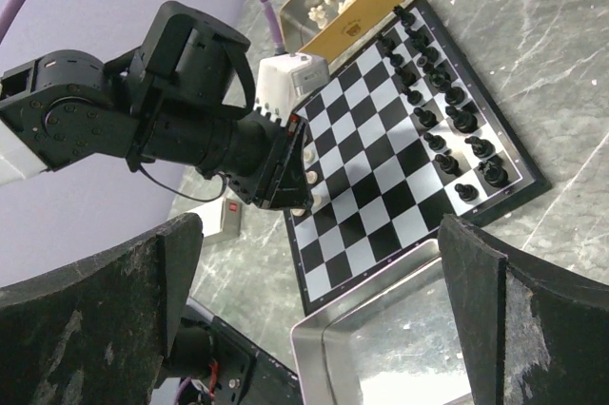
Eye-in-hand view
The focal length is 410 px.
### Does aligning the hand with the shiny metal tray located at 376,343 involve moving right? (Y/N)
Y

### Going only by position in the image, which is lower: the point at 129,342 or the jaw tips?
the point at 129,342

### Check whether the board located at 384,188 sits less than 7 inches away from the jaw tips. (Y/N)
N

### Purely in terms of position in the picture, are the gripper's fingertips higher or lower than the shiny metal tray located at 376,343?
higher

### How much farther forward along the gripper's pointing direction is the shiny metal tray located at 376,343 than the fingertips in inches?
about 2.0 inches

